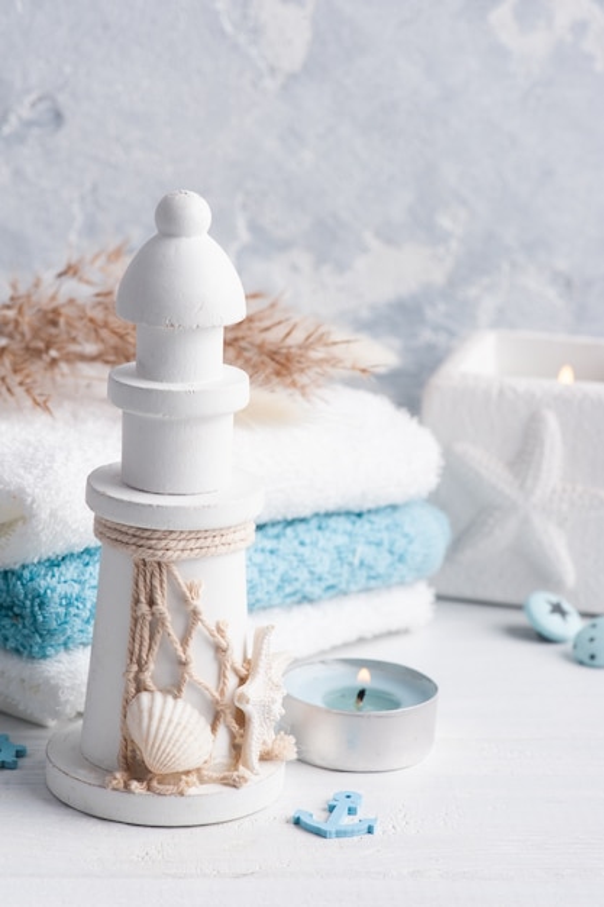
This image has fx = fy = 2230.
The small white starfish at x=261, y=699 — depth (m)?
0.537 m

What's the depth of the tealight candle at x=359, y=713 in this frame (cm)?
55.5 cm

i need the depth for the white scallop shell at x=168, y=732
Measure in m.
0.519 m

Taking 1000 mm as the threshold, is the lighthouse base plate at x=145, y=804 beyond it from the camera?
no

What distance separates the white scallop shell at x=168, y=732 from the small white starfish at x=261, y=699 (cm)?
2.8 cm

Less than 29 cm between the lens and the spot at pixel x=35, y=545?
no

